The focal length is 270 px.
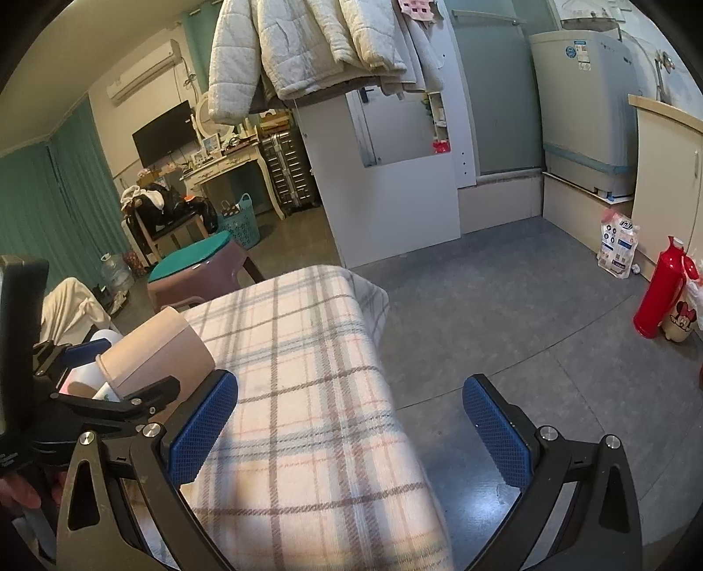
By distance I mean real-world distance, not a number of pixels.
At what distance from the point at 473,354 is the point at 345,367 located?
68.2 cm

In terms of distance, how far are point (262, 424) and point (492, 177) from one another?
1.426 meters

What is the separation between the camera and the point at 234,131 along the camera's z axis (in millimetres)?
1993

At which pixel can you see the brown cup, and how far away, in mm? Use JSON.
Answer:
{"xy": [154, 356], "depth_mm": 164}

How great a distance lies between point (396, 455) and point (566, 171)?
1503 millimetres

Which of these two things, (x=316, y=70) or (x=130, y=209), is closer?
(x=316, y=70)

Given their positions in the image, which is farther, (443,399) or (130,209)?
(130,209)

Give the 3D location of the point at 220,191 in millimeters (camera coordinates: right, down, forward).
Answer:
(-1235, -972, 2206)

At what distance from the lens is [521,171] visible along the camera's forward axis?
3.739 ft

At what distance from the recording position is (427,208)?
1.169m

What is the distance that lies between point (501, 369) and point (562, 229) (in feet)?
3.345

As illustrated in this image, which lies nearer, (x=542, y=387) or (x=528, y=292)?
(x=542, y=387)

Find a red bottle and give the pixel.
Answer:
[659, 294]

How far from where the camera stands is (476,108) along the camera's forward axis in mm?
948

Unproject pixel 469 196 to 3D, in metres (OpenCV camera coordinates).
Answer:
(0.576, -0.486, 1.182)

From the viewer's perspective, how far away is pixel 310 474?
0.138 metres

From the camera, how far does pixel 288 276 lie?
0.331 m

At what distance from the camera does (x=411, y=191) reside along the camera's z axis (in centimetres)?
111.3

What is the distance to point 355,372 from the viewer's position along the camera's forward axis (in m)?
0.193
